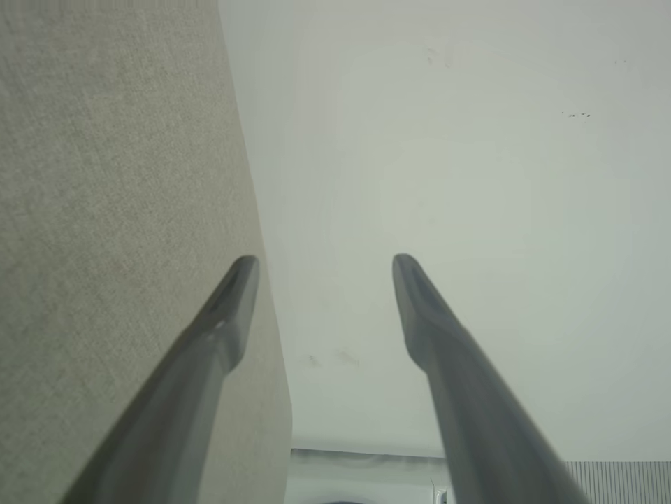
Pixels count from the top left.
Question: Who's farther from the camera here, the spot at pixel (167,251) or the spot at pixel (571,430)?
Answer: the spot at pixel (571,430)

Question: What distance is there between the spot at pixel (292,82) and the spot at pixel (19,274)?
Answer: 51.0 centimeters

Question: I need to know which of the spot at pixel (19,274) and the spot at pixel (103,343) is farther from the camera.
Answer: the spot at pixel (103,343)

